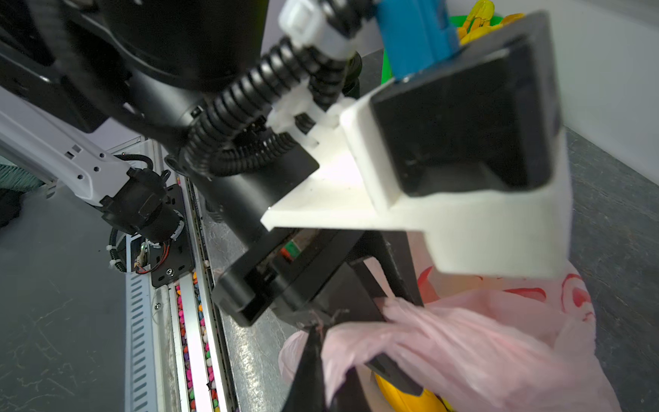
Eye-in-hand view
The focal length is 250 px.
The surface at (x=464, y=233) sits 2.4 inches from the camera.
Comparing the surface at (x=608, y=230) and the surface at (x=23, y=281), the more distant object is the surface at (x=23, y=281).
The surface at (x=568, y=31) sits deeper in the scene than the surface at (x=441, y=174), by 15.2 inches.
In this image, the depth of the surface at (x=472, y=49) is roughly 2.1 inches.
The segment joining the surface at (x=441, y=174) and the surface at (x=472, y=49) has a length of 1.0 inches.
